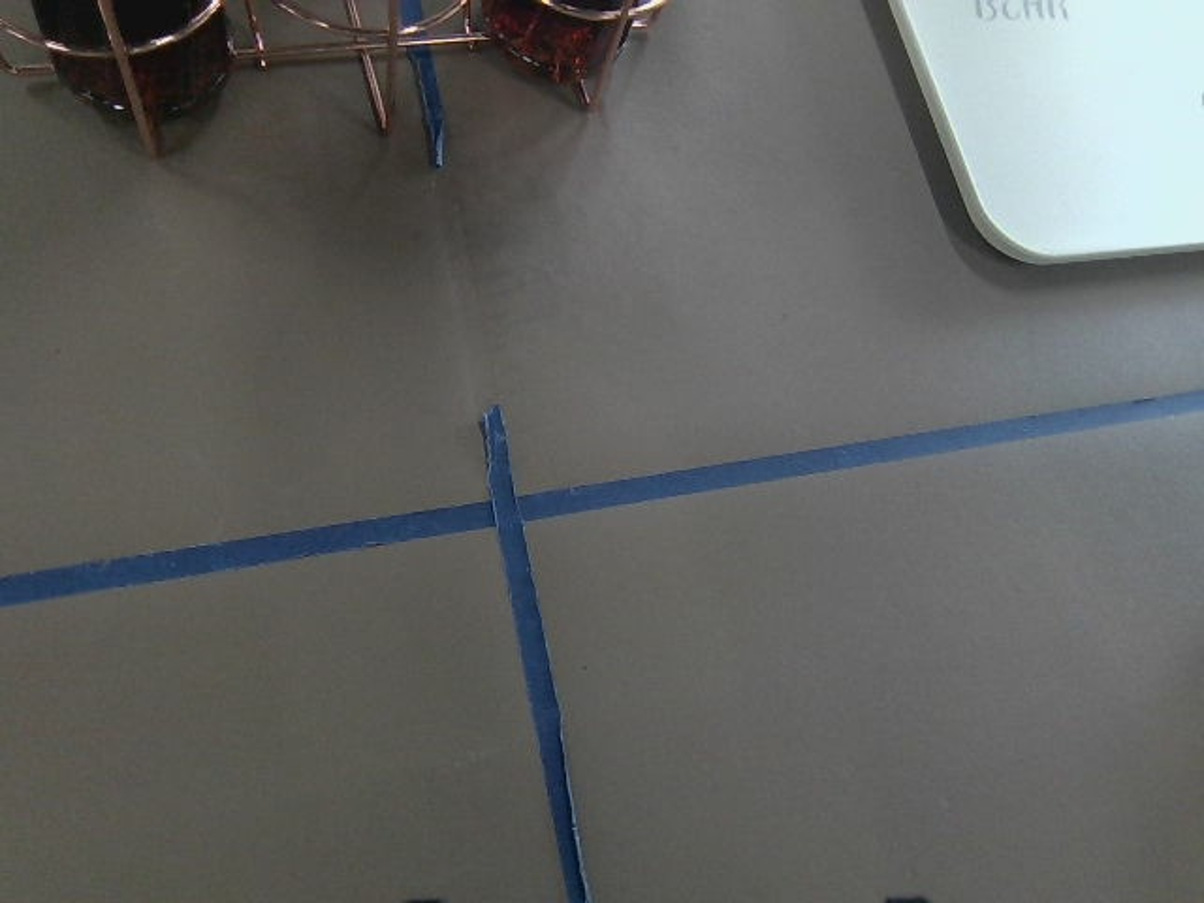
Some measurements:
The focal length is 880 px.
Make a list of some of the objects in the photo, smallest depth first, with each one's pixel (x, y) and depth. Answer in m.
1. dark red glass jar: [174, 78], 0.305 m
2. dark red glass jar: [565, 46], 0.358 m
3. copper wire rack: [377, 51], 0.368 m

